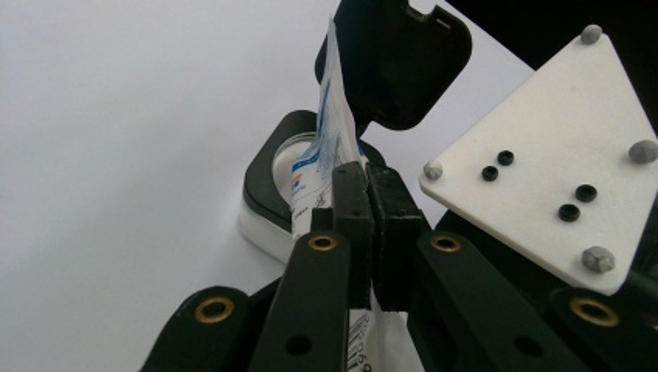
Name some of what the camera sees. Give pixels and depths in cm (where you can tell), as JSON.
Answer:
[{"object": "bag", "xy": [331, 146]}, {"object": "box", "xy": [267, 189], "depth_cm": 18.3}]

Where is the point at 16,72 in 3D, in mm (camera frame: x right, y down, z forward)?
(-235, -86, 252)

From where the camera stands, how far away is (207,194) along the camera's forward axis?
254 millimetres

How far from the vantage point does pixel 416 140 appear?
34.0 centimetres

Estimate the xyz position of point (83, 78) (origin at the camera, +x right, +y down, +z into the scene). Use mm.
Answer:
(-194, -85, 265)

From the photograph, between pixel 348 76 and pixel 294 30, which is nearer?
pixel 348 76

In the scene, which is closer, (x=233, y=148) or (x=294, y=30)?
(x=233, y=148)

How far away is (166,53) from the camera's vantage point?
0.977 feet

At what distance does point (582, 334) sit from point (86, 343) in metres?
0.241

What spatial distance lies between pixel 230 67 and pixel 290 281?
0.955 feet

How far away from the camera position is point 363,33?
18.1 cm

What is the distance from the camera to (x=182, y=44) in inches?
12.06

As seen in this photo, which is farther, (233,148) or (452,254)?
(233,148)

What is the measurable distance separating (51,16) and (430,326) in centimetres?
37.1

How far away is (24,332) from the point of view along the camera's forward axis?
18.9 cm

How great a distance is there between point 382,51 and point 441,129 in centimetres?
19.6

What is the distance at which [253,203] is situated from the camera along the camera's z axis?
0.181m

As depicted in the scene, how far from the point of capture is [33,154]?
23.1cm
